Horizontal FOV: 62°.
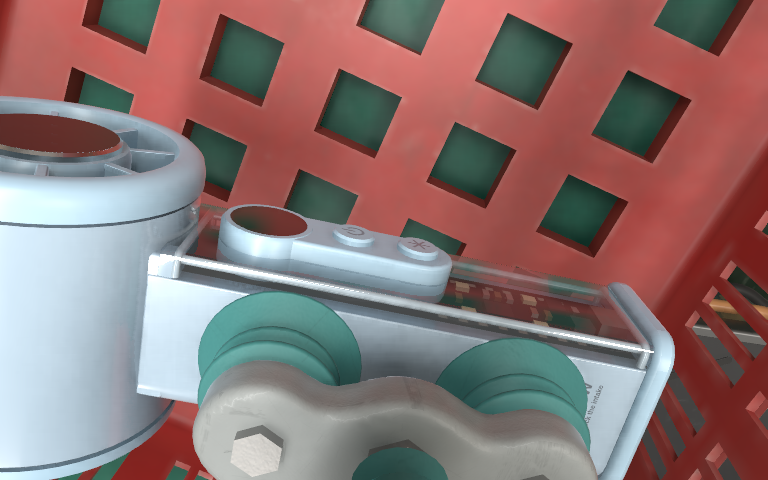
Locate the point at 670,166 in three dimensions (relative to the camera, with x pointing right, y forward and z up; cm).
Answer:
(10.8, 24.0, 2.8)

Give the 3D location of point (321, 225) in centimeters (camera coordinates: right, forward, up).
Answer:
(-1.4, 13.9, 0.3)

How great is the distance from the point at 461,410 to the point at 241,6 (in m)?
0.182

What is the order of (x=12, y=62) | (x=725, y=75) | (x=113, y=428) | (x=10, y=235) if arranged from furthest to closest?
(x=12, y=62)
(x=725, y=75)
(x=113, y=428)
(x=10, y=235)

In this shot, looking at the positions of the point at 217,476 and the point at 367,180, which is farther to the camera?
the point at 367,180

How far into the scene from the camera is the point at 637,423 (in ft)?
0.435

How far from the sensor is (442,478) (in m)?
0.103

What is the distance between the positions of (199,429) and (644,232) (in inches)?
7.83

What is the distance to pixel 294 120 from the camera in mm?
247

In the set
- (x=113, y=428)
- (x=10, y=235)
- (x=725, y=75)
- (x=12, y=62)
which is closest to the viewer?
(x=10, y=235)

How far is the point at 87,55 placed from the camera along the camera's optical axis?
246 millimetres

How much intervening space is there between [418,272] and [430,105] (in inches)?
4.90

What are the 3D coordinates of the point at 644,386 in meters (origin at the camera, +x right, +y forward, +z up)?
(0.053, 0.130, -0.030)

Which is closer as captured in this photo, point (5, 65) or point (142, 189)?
point (142, 189)

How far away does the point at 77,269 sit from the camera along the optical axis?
11.1cm

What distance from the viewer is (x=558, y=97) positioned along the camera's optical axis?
0.771 ft

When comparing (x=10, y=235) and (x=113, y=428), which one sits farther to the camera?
(x=113, y=428)

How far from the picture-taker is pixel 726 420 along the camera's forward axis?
194mm

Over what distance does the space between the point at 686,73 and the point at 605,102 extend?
0.095 feet

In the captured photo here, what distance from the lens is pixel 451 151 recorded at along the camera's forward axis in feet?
0.846

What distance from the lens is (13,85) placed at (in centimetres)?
25.3
